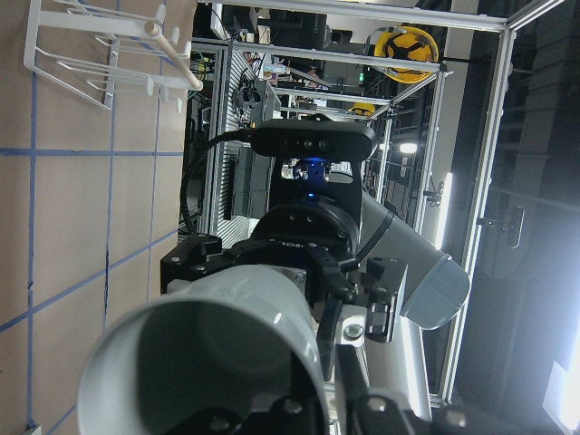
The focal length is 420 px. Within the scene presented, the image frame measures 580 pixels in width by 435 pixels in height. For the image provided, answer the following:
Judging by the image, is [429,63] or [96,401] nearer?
[96,401]

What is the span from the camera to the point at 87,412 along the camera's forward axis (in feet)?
0.441

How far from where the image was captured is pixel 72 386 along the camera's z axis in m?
0.778

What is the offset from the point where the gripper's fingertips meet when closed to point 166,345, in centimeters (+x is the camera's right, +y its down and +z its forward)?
(-6.6, -0.4, 1.8)

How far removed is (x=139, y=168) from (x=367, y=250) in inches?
28.82

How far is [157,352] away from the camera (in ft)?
0.566

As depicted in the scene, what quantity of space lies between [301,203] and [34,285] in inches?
21.58

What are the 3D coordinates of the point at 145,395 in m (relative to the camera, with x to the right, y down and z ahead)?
(-0.057, 0.068, 0.162)

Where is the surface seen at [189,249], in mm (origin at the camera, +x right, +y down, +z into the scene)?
(-59, 18, 243)

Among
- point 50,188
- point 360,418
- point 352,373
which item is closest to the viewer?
point 360,418

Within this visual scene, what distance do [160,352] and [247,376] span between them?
48 mm

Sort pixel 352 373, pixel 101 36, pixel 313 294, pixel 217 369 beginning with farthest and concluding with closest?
pixel 101 36, pixel 313 294, pixel 217 369, pixel 352 373

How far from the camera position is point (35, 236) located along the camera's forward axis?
624 mm

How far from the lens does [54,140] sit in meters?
0.641

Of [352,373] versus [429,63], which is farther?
[429,63]

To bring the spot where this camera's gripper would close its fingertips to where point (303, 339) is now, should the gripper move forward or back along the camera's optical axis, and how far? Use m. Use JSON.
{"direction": "back", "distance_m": 0.030}

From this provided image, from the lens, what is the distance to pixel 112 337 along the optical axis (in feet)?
0.470

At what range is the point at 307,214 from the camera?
26.9 cm

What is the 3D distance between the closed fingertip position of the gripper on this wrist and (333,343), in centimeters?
2.4

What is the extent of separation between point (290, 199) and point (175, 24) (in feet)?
3.176

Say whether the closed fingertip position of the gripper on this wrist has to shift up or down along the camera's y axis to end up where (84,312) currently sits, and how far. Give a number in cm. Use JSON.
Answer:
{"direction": "down", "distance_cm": 11.9}

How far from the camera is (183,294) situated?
13.9 cm

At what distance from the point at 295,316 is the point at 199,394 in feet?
0.244

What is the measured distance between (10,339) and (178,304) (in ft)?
1.814

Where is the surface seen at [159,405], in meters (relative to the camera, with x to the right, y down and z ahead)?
(-0.053, 0.074, 0.167)

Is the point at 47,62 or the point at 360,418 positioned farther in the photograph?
the point at 47,62

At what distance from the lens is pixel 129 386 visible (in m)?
0.155
